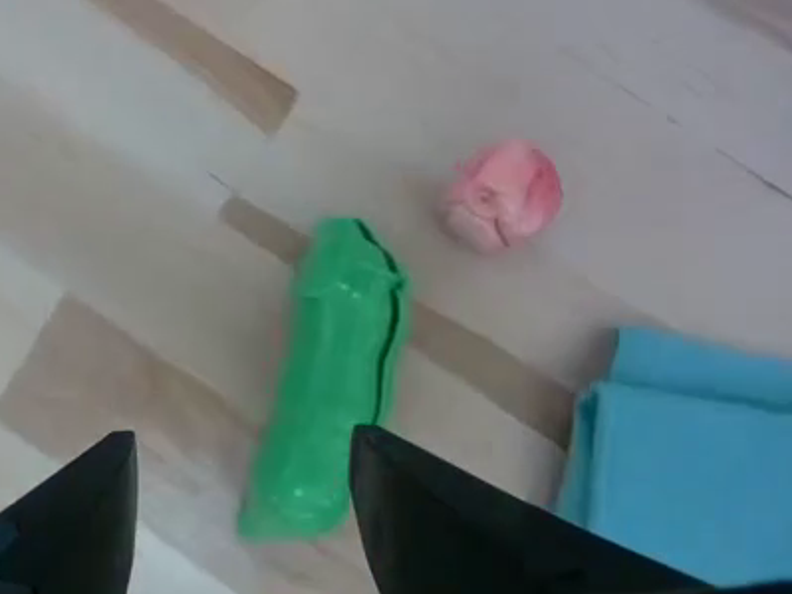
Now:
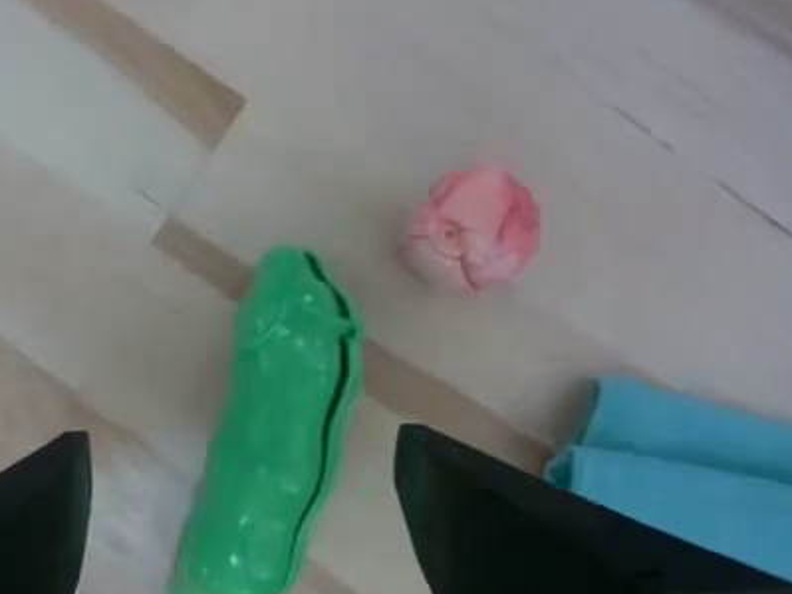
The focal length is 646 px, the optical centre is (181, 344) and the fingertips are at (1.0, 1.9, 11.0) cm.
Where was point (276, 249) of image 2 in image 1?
[330, 218]
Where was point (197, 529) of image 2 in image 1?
[263, 466]
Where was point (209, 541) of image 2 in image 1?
[276, 472]
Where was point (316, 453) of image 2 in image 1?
[372, 393]
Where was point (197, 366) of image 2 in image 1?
[259, 324]
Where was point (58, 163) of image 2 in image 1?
[135, 151]
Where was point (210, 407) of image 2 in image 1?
[273, 356]
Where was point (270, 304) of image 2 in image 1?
[325, 267]
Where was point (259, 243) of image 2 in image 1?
[313, 213]
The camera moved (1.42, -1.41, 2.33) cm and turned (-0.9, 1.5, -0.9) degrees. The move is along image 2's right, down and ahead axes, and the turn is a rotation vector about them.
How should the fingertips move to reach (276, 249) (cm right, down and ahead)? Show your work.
Same point in image 1: (330, 218)
Lens distortion: small
With the camera's turn undone = (330, 218) rotated by (0.9, -1.5, 0.9) degrees = (315, 210)
Disparity in x = 315 − 276 = 39 px
Pixels from centre = 315 − 181 = 134 px
Depth = (focal length × move right − pixels from centre × move ahead) / disparity = (646 × 1.42 − 134 × 2.33) / 39 = (917.32 − 312.22) / 39 = 605.1 / 39 = 15.5 cm
Right of the camera = (x − centre x) × depth / focal length = (276 − 181) × 15.5 / 646 = 2.3 cm
Down from the camera = (y − centre y) × depth / focal length = (249 − 344) × 15.5 / 646 = -2.3 cm
Offset = (right, down, depth) − fingertips = (2.3, -2.3, 15.5) − (1.0, 1.9, 11.0) = (1.3, -4.2, 4.5) cm
Between the fingers? no
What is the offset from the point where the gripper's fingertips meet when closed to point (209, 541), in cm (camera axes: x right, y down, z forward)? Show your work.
Same point in image 1: (276, 472)
Lens distortion: small
With the camera's turn undone = (276, 472) rotated by (0.9, -1.5, 0.9) degrees = (257, 462)
Disparity in y = 462 − 541 = -79 px
Pixels from centre = 462 − 344 = 118 px
Depth = (focal length × move down − pixels from centre × move ahead) / disparity = (646 × (-1.41) − 118 × 2.33) / (-79) = (-910.86 − 274.94) / (-79) = -1185.8 / (-79) = 15.0 cm
Right of the camera = (x − centre x) × depth / focal length = (209 − 181) × 15.0 / 646 = 0.7 cm
Down from the camera = (y − centre y) × depth / focal length = (541 − 344) × 15.0 / 646 = 4.6 cm
Offset = (right, down, depth) − fingertips = (0.7, 4.6, 15.0) − (1.0, 1.9, 11.0) = (-0.3, 2.7, 4.0) cm
Between the fingers? no
